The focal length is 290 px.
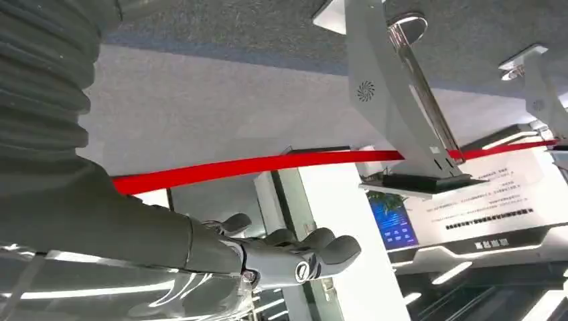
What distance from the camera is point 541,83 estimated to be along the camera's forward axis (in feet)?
8.604

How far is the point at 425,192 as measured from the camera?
1010 mm

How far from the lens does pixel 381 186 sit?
1.151 m
